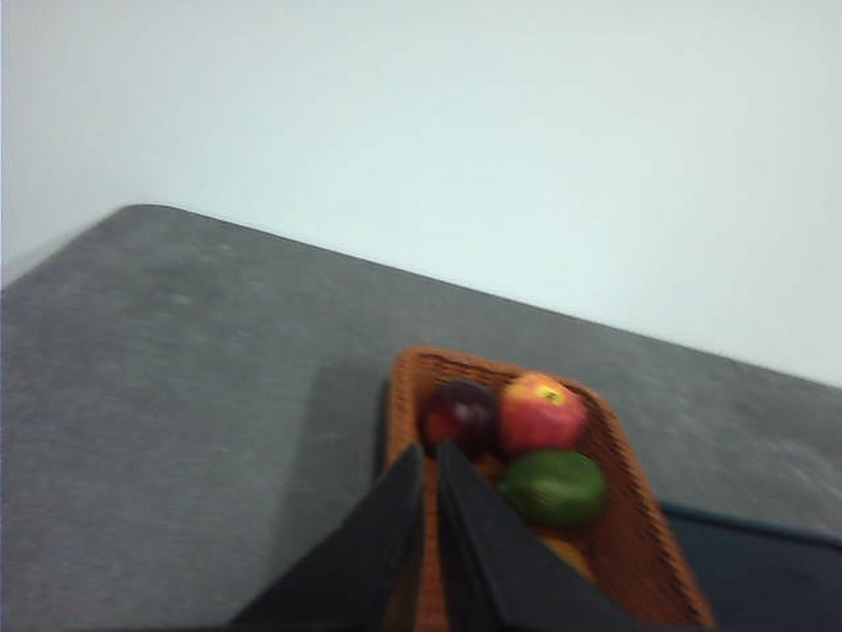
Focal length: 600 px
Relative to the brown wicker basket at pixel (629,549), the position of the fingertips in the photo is higher.
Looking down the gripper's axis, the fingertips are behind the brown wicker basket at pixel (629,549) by 9 inches.
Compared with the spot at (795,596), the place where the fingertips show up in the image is higher.
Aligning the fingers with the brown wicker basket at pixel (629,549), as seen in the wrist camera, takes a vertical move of 9 inches down.
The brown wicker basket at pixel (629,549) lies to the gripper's right.
